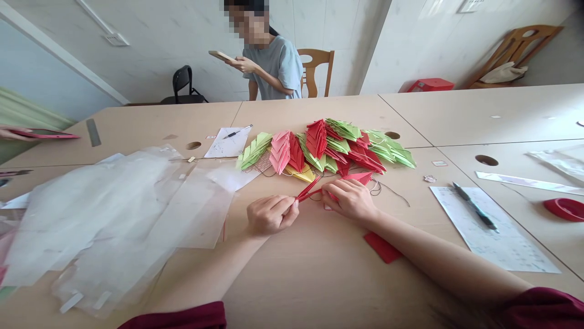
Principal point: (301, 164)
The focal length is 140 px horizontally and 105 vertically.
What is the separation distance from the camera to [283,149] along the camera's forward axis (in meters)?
0.411

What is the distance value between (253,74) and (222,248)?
1.190m

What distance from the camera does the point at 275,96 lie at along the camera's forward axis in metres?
0.952

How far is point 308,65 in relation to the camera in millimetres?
975

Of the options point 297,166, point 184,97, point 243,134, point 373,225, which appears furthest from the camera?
point 184,97

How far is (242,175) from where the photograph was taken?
401mm

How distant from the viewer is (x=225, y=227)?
1.031 feet

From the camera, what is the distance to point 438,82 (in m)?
1.469

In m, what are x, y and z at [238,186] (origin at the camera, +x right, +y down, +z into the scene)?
(-0.165, 0.075, 0.376)

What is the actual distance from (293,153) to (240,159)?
0.155 m

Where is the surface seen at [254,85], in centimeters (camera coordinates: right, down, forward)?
(-33.3, -75.1, 103.6)

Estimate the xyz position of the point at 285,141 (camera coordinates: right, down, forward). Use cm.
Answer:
(-4.7, -9.0, 43.5)

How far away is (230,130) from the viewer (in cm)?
56.8

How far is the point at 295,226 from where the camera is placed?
0.306 m

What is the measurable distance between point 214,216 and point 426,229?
46.1 cm

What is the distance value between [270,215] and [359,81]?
76.06 inches

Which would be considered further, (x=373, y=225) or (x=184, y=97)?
(x=184, y=97)

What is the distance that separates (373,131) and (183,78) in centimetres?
176.3

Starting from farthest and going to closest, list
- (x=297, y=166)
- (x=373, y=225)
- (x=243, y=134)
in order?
(x=243, y=134)
(x=297, y=166)
(x=373, y=225)

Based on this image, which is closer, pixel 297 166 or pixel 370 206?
pixel 370 206

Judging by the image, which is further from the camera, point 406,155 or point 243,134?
point 243,134

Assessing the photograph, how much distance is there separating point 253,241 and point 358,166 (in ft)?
1.137

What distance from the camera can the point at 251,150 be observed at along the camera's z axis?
1.499ft
